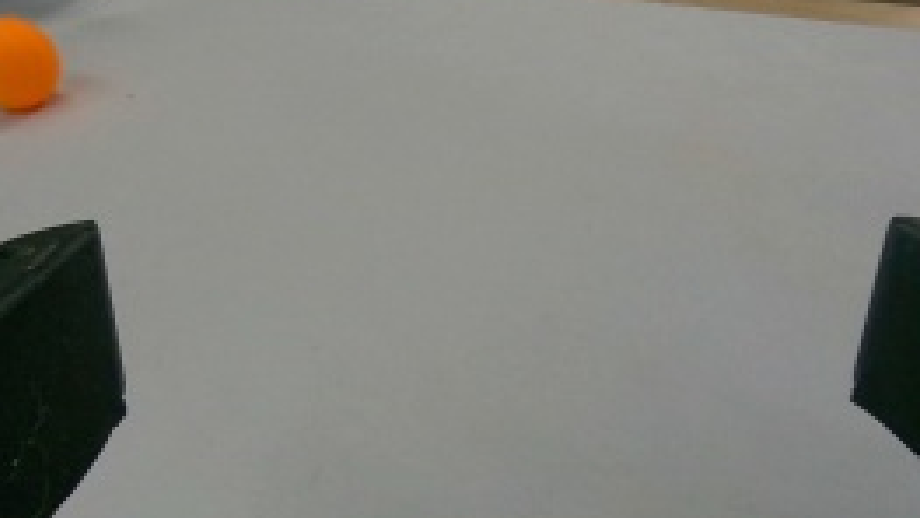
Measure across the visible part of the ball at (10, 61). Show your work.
Physical size: about 4.4 cm
Opposite edges: (10, 15), (10, 113)
Apparent size = 113 - 15 = 98 px
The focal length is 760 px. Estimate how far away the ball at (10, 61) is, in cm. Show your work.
Distance from the camera = focal length * physical size / apparent size = 760 * 4.4 / 98 = 34.1 cm
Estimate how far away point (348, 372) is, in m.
0.198
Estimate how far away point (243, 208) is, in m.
0.268
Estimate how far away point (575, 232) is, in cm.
24.1
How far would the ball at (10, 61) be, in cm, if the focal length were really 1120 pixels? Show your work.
Distance from the camera = focal length * physical size / apparent size = 1120 * 4.4 / 98 = 50.3 cm
